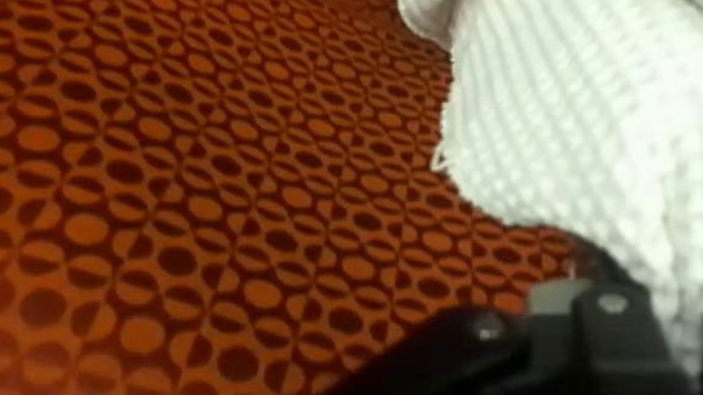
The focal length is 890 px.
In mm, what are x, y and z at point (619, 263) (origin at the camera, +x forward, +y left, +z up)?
(140, -43, -11)

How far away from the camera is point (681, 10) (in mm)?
147

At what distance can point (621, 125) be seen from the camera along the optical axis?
5.61 inches

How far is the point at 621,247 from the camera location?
0.464 feet

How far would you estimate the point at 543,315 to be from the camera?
131mm

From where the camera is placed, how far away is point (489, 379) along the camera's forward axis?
0.112m

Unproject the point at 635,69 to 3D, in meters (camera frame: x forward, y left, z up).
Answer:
(0.145, -0.048, 0.022)

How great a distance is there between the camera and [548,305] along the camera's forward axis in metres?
0.138

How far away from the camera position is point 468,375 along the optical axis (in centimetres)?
11.0

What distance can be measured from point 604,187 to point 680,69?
2.4 cm

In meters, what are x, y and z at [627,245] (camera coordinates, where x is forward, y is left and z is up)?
(0.141, -0.045, -0.008)

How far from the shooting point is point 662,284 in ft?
0.433

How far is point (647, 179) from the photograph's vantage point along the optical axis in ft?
0.458
